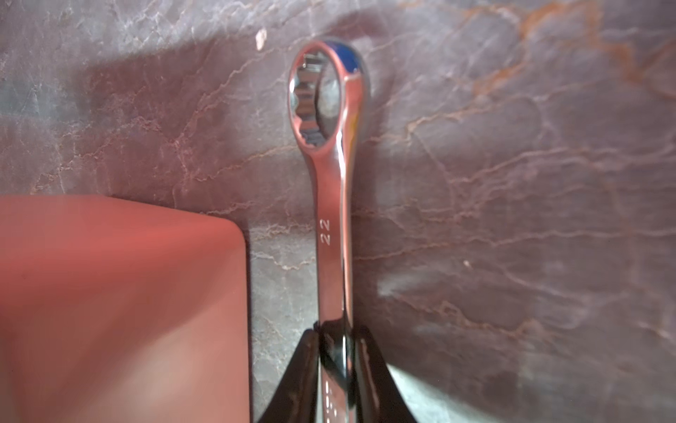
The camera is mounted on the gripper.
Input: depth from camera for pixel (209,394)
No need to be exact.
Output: 10 centimetres, roughly.
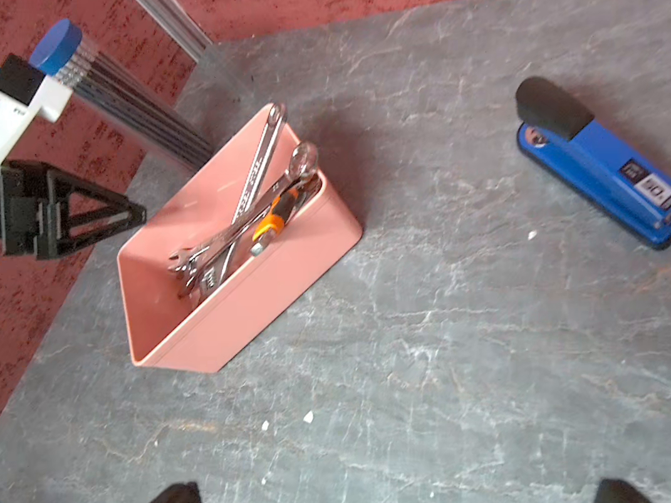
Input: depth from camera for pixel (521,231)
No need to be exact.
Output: 33 centimetres, roughly.
